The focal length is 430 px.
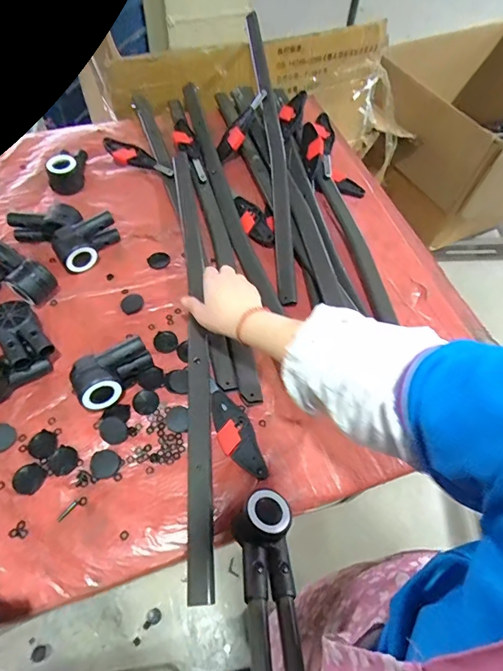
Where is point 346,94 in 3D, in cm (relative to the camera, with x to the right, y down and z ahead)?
(25.1, -63.2, 111.8)

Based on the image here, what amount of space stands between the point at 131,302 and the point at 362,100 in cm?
90.1

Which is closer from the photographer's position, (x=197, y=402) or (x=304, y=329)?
(x=304, y=329)

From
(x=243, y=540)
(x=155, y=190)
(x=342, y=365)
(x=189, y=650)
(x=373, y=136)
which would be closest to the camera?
(x=342, y=365)

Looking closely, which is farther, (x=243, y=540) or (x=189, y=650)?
(x=189, y=650)

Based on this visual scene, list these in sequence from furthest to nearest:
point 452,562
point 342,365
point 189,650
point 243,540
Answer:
point 189,650 > point 243,540 > point 342,365 > point 452,562

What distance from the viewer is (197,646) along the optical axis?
110.1cm

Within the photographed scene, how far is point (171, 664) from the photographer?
1054mm

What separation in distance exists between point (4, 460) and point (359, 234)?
24.53 inches

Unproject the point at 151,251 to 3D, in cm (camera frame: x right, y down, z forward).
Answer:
(-16.8, -14.0, 71.3)

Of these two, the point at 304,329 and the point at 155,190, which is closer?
the point at 304,329

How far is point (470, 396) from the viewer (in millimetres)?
273

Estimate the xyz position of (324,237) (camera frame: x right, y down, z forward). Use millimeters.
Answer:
(118, -157, 684)

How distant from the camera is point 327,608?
503 millimetres

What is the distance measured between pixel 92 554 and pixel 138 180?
0.628m

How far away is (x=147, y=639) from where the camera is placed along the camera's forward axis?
1.094m

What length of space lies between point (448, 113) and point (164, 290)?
47.03 inches

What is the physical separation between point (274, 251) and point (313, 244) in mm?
75

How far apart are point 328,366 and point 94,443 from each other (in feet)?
1.051

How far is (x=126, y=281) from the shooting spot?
26.91 inches

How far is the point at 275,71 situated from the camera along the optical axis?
39.56 inches

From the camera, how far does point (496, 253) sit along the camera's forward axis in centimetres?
185.2

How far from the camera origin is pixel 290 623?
415 mm
